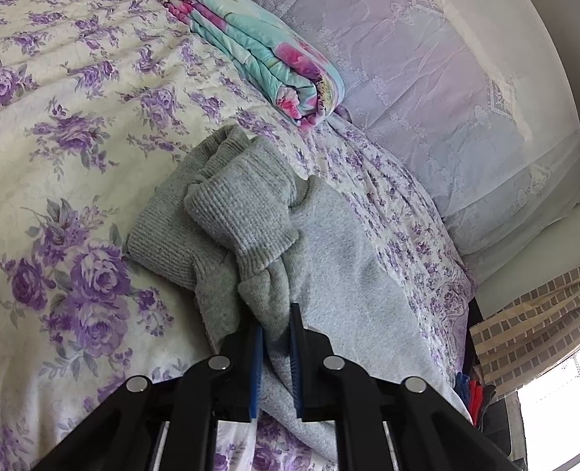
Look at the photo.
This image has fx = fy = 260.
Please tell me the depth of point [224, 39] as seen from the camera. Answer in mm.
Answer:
384
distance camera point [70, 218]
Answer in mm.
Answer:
88
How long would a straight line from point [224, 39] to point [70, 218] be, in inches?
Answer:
18.4
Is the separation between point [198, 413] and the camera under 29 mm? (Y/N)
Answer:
N.
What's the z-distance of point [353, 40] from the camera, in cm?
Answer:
65.4
